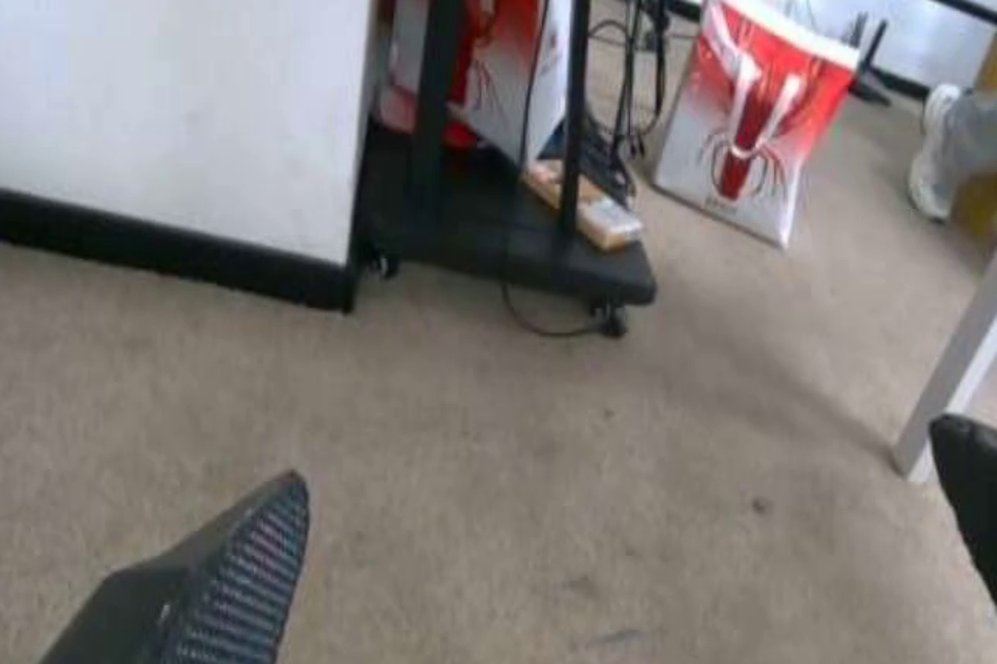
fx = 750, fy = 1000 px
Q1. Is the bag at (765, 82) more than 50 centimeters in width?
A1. nope

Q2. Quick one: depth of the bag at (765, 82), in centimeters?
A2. 134.0 centimeters

